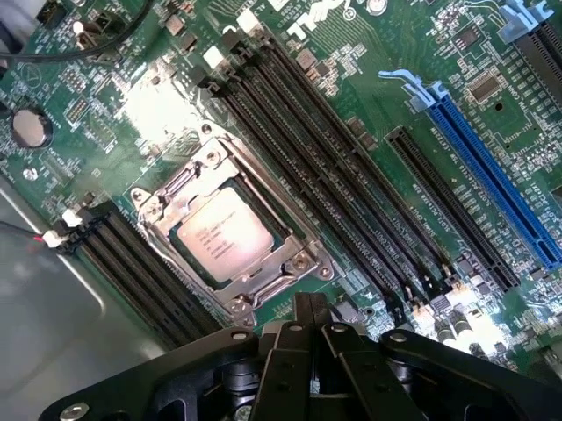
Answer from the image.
- Need to know the nearer one: the green motherboard at pixel (385, 106) or the spot at (116, 280).
= green motherboard at pixel (385, 106)
- The spot at (316, 303) nearer to the lens than the spot at (157, 221)? (yes/no)
= Yes.
- How far is the spot at (464, 129) from where the picture was taken, in centimeters? Leave out the unit.
= 13.9
- How much distance separates the camera from the spot at (487, 200), in centimeters? Leave out the unit.
= 15.5
